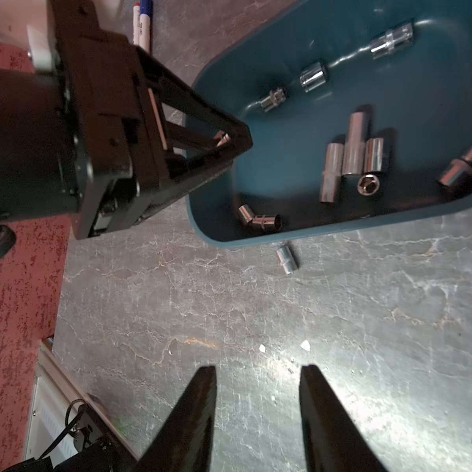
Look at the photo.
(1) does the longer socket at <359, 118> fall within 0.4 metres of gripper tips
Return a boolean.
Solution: True
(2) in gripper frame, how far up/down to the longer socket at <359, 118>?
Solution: Up 0.068 metres
